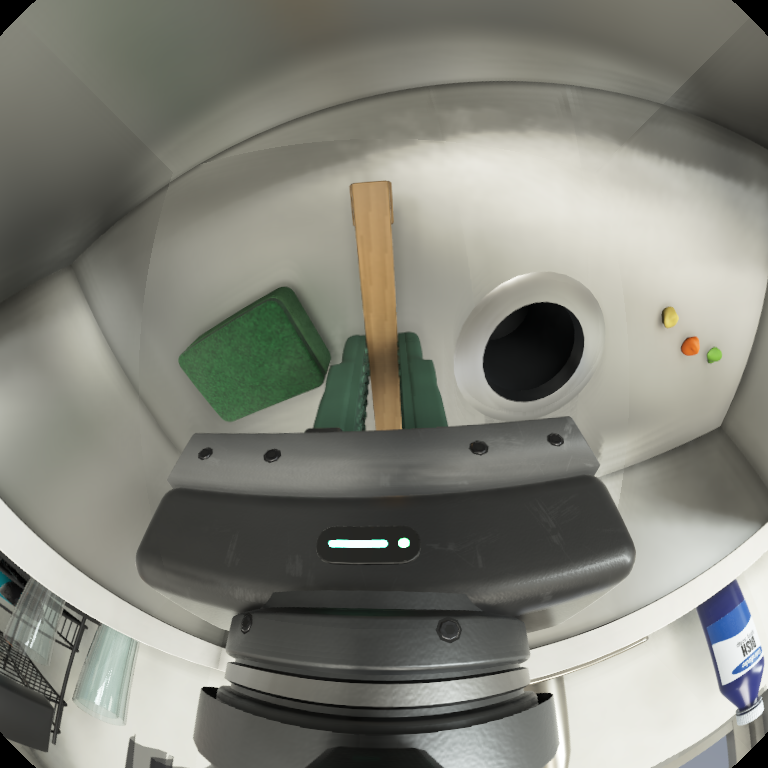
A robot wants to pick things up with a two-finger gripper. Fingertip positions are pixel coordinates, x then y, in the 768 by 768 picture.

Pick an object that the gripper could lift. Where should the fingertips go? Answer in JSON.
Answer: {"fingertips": [[671, 340], [701, 344]]}

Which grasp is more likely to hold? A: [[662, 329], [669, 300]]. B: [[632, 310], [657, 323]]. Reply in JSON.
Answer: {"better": "A", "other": "finger_hits_object"}

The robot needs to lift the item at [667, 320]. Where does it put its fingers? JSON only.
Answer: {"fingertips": [[652, 316], [678, 314]]}

